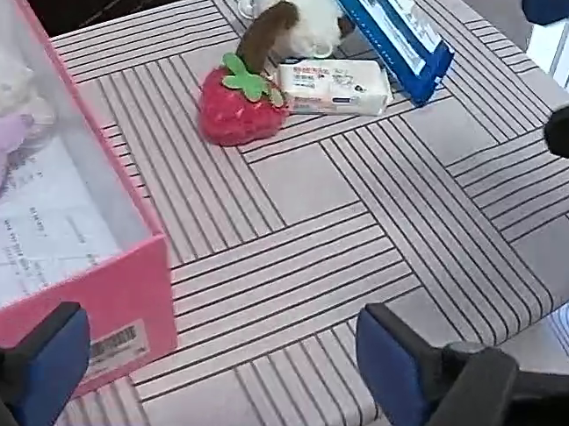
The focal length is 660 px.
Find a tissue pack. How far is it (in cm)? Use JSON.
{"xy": [334, 88], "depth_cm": 47.3}
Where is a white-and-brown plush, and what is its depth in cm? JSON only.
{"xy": [291, 21], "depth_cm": 46.5}
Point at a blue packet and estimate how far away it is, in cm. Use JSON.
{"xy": [388, 31], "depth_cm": 47.9}
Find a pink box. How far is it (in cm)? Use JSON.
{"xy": [139, 275], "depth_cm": 28.3}
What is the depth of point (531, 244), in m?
0.396
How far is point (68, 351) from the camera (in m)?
0.132
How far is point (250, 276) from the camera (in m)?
0.391
